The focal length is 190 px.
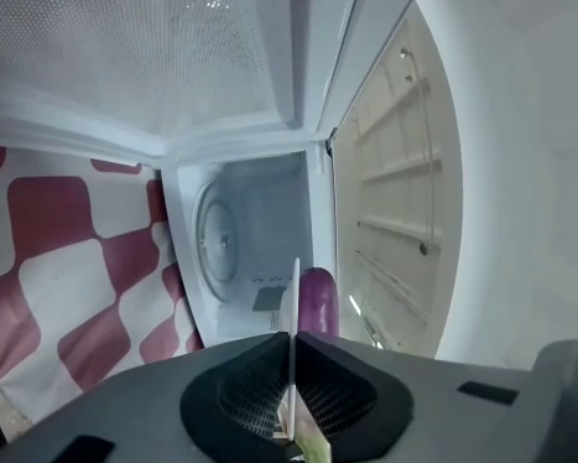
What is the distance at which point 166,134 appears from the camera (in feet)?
0.510

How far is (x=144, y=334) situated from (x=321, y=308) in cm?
22.6

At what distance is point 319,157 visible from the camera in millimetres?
226

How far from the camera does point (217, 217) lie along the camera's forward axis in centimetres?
37.1

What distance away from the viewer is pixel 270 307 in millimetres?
364

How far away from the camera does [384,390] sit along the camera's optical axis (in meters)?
0.045

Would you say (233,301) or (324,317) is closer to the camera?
(324,317)

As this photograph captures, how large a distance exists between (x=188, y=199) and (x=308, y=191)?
18.3cm

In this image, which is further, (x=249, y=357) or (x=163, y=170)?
(x=163, y=170)

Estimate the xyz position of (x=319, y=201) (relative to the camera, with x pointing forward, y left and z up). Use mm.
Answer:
(239, -40, 40)

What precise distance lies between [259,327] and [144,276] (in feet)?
0.675

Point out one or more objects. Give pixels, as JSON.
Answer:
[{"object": "glass turntable", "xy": [217, 244]}]

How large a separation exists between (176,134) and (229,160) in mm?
87

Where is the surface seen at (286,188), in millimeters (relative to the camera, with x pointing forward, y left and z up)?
(467, 6, 109)

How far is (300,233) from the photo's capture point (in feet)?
1.604

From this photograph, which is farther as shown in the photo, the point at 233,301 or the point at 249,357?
the point at 233,301

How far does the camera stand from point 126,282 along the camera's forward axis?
17.7 cm

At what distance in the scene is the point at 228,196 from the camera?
0.431 metres
